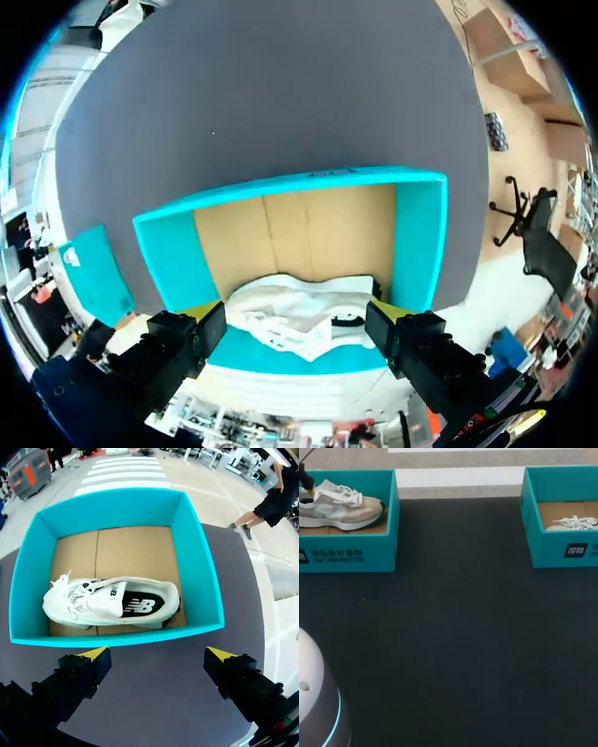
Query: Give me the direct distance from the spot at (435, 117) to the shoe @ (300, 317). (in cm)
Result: My estimate is 39.3 cm.
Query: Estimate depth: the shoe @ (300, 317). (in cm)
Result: 26.9 cm, roughly.
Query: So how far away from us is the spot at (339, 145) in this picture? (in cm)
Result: It's roughly 27.5 cm from the lens.
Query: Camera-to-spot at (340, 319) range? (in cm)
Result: I'd say 31.6 cm.
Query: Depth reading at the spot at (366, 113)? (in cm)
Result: It's 25.3 cm away.
